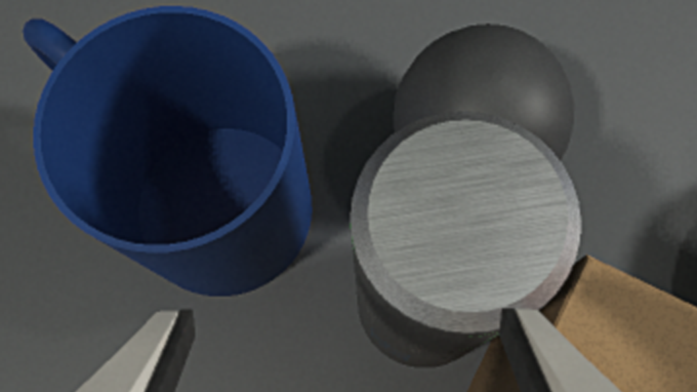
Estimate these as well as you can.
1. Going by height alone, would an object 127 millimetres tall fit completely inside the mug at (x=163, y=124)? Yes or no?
No
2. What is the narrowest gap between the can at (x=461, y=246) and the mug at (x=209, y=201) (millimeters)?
About 27 millimetres
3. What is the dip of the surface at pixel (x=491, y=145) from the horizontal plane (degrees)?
About 0°
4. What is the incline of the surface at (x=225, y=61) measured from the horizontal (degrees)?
About 89°
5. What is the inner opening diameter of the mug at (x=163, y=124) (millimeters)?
About 75 millimetres
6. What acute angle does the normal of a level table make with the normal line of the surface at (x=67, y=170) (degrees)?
About 89°
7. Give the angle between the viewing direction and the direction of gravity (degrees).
About 18°
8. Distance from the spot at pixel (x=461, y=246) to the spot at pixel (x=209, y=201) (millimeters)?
About 166 millimetres
